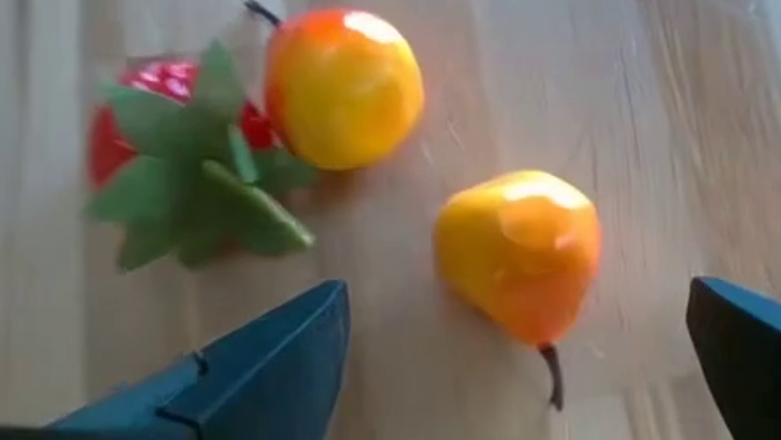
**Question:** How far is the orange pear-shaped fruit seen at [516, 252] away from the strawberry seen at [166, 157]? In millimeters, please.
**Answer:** Just about 62 millimeters.

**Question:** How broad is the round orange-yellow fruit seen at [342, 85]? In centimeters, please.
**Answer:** Something like 3.0 centimeters.

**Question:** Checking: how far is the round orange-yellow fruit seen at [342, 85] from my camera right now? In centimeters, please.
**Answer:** Roughly 10.4 centimeters from the viewpoint.

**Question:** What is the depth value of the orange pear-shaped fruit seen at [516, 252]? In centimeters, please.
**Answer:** It's about 9.9 centimeters away.

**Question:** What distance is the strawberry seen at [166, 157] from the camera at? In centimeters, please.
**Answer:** Around 9.7 centimeters.

